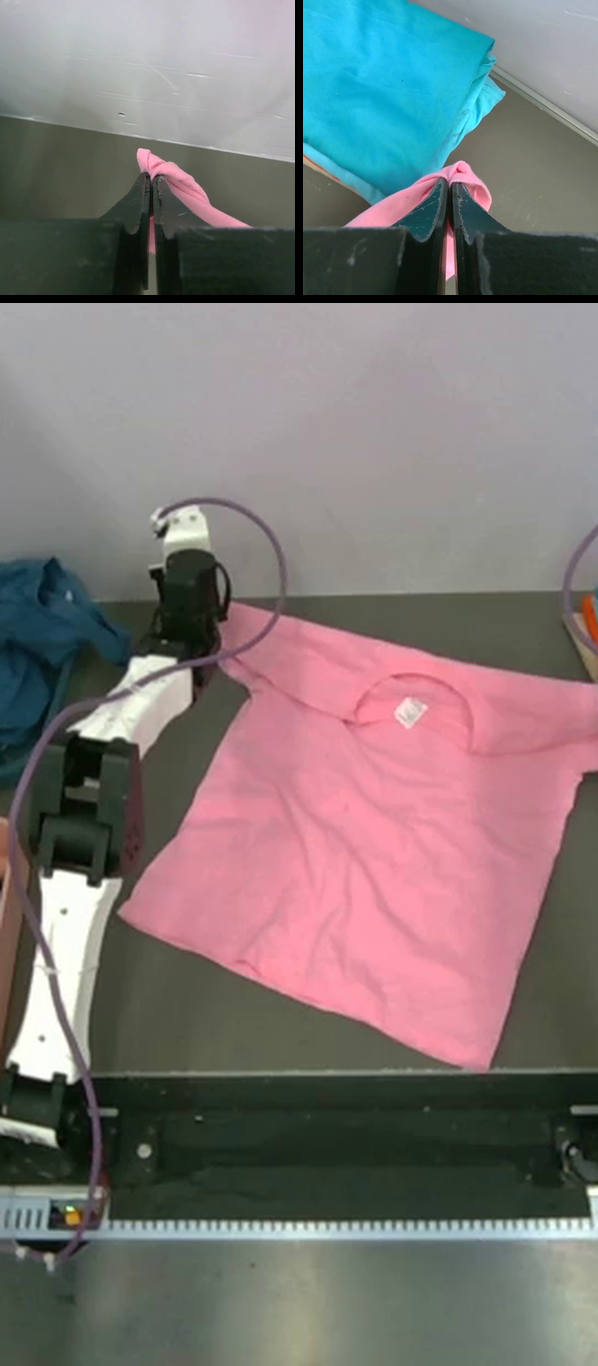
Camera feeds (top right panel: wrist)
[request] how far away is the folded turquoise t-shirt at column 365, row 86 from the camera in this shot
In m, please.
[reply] 0.246 metres from the camera.
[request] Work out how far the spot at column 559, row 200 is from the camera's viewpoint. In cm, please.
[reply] I'd estimate 28.8 centimetres.
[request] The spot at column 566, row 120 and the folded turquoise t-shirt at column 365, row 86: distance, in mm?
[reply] About 253 millimetres, straight-line.
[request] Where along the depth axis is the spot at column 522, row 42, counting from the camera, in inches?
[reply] About 11.5 inches from the camera.
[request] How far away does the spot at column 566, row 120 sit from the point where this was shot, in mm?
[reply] The depth is 317 millimetres.
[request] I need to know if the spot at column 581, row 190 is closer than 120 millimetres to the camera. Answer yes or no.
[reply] No.
